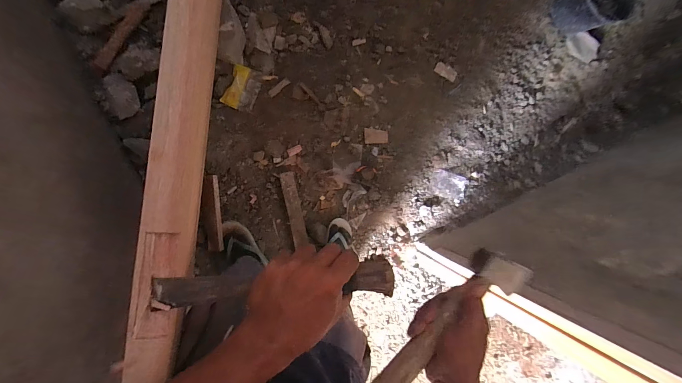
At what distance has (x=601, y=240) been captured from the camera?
0.71 m

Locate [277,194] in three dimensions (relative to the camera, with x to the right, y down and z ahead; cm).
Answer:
(-23.2, 1.0, 110.2)

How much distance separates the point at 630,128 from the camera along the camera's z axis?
119.9 centimetres

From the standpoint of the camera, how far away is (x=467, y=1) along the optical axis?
45.36 inches

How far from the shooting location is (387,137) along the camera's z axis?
1.16 meters

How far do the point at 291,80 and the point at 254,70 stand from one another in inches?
5.22

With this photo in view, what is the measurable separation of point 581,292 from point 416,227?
581 millimetres

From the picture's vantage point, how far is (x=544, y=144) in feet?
4.11

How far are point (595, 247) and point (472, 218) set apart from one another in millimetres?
432

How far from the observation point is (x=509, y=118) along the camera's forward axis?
1.23 m

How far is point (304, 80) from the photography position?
43.32 inches

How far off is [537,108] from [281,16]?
1071 millimetres

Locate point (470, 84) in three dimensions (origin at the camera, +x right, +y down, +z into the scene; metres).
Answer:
(0.515, -0.427, 1.199)

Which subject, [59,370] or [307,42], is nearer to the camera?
[59,370]

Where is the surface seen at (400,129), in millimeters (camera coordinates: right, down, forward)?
(228, -240, 1163)

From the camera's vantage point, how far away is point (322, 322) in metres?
0.29

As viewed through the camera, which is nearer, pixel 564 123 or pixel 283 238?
pixel 283 238

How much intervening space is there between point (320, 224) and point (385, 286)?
795 mm

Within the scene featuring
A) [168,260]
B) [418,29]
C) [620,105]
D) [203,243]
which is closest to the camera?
[168,260]

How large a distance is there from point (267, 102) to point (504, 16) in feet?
3.24

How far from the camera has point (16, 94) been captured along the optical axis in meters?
0.62

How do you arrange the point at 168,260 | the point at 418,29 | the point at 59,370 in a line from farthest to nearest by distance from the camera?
1. the point at 418,29
2. the point at 59,370
3. the point at 168,260
